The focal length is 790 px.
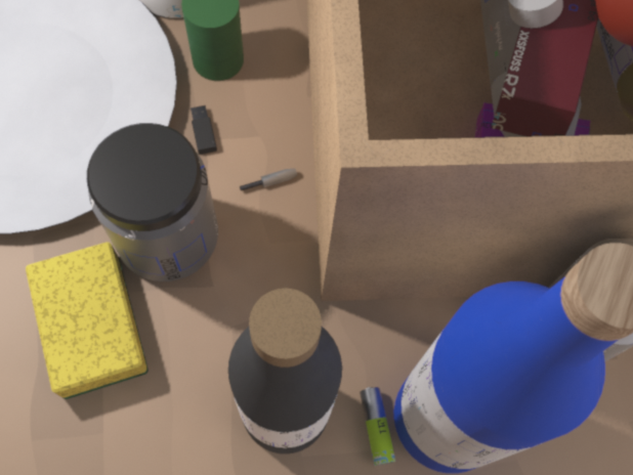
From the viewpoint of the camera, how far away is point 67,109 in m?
0.616

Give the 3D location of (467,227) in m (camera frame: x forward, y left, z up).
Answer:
(0.446, -0.085, 0.005)

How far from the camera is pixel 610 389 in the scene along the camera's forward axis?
0.556 meters

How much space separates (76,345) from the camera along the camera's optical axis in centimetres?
52.5

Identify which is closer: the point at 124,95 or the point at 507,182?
the point at 507,182

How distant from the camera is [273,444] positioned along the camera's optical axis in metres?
0.487

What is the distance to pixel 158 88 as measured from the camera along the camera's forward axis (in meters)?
0.614

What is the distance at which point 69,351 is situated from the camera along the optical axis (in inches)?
20.59

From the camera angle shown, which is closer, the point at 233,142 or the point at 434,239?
the point at 434,239

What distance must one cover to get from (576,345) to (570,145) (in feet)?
0.400

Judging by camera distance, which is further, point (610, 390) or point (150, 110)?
point (150, 110)

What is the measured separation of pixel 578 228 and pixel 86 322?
12.59 inches

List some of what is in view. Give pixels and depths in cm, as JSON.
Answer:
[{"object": "sponge", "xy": [85, 320], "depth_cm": 53.1}, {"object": "battery", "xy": [377, 426], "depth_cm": 52.7}, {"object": "bottle", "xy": [285, 373], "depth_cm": 35.1}, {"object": "plug", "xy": [203, 130], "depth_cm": 60.8}]

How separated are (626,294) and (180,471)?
13.92 inches

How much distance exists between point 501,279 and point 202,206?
20.9 centimetres

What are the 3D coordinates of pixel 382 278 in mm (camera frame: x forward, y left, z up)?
(528, -44, -28)

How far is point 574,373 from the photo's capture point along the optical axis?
1.054 ft

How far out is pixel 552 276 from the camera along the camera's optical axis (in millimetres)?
541
